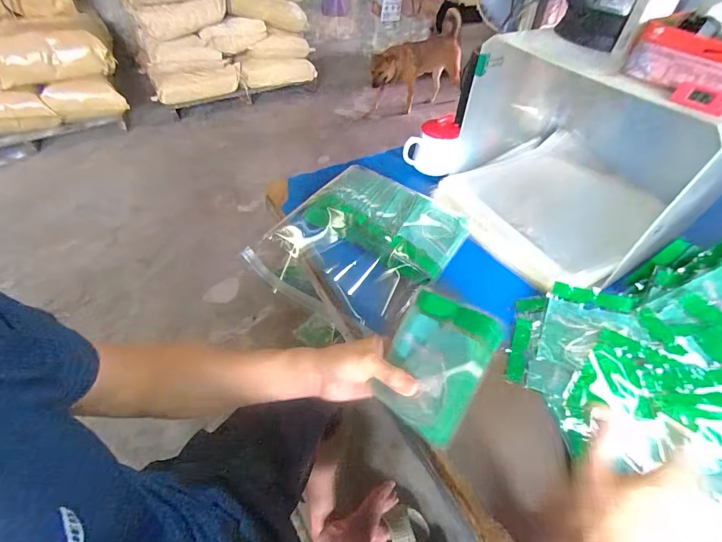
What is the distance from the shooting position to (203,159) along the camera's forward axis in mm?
2126

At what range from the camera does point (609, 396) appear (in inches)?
17.46

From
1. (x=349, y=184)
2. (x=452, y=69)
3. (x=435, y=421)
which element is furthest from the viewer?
(x=452, y=69)

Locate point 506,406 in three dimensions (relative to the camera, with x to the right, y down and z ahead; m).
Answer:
(0.186, 0.172, 0.453)

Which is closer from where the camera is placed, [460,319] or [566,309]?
[460,319]

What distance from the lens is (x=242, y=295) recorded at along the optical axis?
148.4 centimetres

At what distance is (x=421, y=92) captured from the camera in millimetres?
2531

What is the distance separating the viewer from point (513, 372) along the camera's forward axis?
1.589ft

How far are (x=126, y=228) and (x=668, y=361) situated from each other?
2.100 metres

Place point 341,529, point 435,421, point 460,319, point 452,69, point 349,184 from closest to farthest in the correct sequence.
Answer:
point 435,421
point 460,319
point 349,184
point 341,529
point 452,69

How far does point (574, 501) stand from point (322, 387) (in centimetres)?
26.0

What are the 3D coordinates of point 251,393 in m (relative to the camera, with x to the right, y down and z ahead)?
(-0.131, 0.147, 0.426)

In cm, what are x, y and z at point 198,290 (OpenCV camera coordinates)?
(-68.9, 8.4, 151.1)

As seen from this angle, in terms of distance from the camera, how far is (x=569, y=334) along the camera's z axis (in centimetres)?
50.2

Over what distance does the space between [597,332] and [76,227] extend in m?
2.266

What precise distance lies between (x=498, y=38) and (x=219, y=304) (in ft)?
4.366

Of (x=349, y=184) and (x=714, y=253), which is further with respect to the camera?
(x=349, y=184)

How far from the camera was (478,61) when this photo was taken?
0.579 metres

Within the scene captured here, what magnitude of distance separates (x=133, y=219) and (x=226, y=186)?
49.5 centimetres

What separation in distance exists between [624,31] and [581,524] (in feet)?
1.944

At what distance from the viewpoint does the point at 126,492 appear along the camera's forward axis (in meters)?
0.326

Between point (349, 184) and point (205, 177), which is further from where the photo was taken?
point (205, 177)

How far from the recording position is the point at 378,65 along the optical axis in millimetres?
2084
